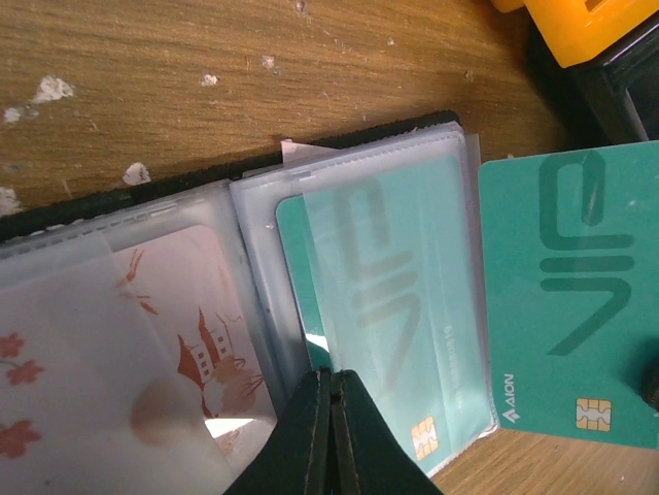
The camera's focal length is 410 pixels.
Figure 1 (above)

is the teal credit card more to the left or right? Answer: Right.
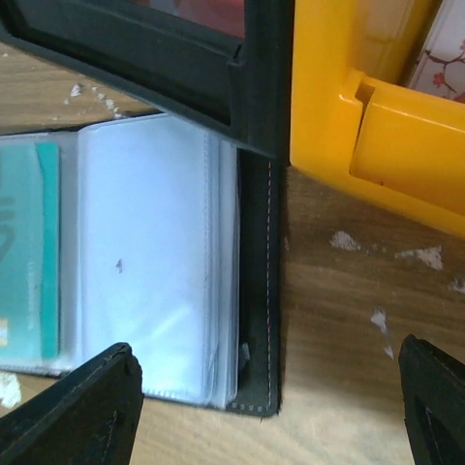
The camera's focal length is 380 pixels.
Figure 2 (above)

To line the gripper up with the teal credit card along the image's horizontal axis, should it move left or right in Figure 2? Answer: Left.
